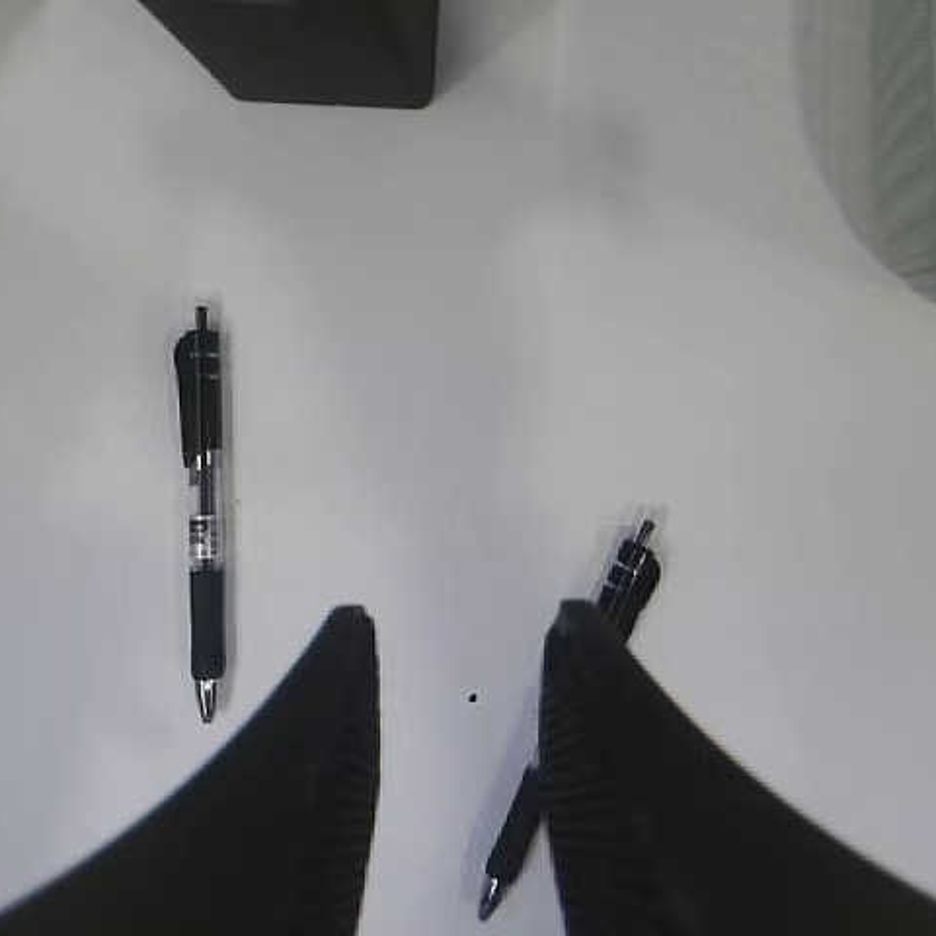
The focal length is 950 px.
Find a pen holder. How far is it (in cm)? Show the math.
Position in the image: (307, 47)
Edges: (194, 54), (435, 54)
Span in pixels = 435 − 194 = 241 px
Actual span ≈ 7.8 cm
Distance = focal length × actual span / span in pixels = 950 × 7.8 / 241 = 30.7 cm
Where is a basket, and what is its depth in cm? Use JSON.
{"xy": [909, 195], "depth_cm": 25.6}
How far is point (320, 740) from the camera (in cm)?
8.5
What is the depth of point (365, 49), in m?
0.289
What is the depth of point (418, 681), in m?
0.338
